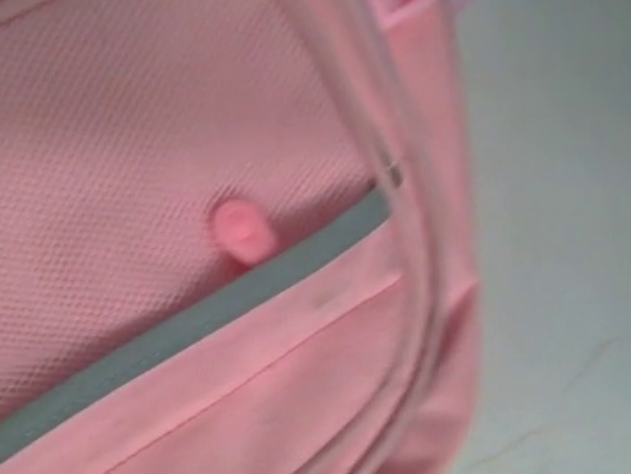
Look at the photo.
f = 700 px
Query: From this vantage point, how far off is the spot at pixel (191,184)? Reply in plain English.
Result: The picture puts the spot at pixel (191,184) at a depth of 192 mm.
Query: How far from the student bag at (92,283) is the spot at pixel (191,184)? Reply in plain English.
Result: The actual distance between the spot at pixel (191,184) and the student bag at (92,283) is close to 40 mm.
Query: What is the distance between the camera and the student bag at (92,283)? Reply in plain English.
Result: The range from the camera to the student bag at (92,283) is 173 mm.
Query: Any idea how far the spot at pixel (250,85) is from the spot at pixel (89,289)? Reply in plain English.
Result: The spot at pixel (250,85) and the spot at pixel (89,289) sit about 77 mm from each other.
